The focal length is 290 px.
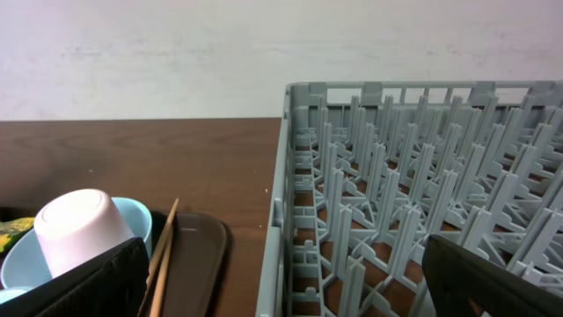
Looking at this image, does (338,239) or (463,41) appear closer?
(338,239)

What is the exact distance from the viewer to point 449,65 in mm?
547

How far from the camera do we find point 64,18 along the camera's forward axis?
0.54 metres

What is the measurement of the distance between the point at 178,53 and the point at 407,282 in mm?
540

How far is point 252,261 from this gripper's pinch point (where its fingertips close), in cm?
21.7

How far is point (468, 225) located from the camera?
228 millimetres

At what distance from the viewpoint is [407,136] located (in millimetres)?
375

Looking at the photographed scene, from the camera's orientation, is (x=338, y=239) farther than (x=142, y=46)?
No

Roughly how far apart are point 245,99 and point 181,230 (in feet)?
1.12

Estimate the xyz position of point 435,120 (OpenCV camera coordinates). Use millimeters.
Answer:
(240, -57, 433)

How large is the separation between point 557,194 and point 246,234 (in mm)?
357

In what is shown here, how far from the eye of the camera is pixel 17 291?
0.758 ft

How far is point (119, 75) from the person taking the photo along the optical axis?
58.7cm

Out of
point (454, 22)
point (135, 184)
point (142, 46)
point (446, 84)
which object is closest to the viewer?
point (135, 184)

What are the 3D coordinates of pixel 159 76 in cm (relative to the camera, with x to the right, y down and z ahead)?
(-24.5, -16.6, 58.4)

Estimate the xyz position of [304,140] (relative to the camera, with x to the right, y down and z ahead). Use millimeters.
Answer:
(45, -29, 492)

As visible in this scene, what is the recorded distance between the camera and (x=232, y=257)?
30.1 centimetres

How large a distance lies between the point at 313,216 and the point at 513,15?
519 mm

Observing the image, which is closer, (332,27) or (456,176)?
(456,176)

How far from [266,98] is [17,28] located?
50.0cm

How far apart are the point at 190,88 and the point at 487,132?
21.49 inches

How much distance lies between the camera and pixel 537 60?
1.755ft

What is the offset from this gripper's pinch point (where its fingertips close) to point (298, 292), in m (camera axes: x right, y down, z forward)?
(0.017, 0.082, 0.151)

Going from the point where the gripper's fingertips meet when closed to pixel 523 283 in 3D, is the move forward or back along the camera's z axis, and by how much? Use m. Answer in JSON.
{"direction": "back", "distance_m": 0.032}

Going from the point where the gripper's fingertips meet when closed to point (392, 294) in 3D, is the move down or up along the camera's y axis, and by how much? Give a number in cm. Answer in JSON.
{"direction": "down", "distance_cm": 8.4}

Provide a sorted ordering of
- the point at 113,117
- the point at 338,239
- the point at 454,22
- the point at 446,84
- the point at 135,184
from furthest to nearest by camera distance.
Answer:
the point at 113,117 → the point at 454,22 → the point at 446,84 → the point at 135,184 → the point at 338,239

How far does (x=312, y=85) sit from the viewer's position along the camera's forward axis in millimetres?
492
